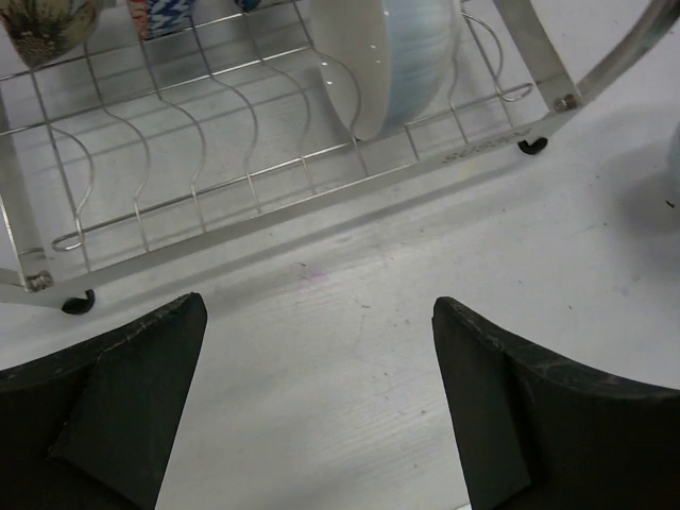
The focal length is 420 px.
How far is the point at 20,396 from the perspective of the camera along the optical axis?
6.4 cm

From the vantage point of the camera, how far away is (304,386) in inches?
11.92

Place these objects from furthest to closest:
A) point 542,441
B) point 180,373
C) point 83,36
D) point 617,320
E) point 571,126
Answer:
point 571,126 → point 617,320 → point 83,36 → point 180,373 → point 542,441

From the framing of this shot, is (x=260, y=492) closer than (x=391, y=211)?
Yes

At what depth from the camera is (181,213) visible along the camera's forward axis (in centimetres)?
32.1

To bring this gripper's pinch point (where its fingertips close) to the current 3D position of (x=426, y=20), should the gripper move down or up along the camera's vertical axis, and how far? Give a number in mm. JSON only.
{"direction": "up", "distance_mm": 135}

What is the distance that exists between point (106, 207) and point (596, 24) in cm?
44.9

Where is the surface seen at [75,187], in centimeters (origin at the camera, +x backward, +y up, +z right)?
(-32.0, 5.5, -19.8)

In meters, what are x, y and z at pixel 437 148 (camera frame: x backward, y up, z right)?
(-0.343, 0.091, 0.087)

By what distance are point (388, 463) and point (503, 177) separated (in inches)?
9.42

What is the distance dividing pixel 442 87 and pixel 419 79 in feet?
0.490

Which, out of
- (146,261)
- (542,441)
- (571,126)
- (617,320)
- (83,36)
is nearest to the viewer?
(542,441)

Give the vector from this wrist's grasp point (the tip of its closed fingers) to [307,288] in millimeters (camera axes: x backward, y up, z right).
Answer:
(-167, -5, -13)

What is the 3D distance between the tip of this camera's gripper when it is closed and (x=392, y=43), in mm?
138

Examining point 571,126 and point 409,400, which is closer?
point 409,400

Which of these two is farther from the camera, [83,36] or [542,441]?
[83,36]

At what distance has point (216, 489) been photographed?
0.287 meters

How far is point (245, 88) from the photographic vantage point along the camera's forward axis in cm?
34.3

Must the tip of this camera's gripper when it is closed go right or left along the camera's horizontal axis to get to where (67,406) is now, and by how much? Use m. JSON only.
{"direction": "left", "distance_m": 0.043}

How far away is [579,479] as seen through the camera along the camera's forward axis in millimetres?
64

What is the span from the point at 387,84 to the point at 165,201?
19.6 centimetres

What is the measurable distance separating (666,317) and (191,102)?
41.7cm

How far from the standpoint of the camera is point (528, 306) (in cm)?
32.2

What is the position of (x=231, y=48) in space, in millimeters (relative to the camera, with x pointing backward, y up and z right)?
(-348, 177, -85)

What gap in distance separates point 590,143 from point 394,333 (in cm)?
23.3

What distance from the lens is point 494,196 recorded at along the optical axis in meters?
0.338

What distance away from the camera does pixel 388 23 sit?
199mm
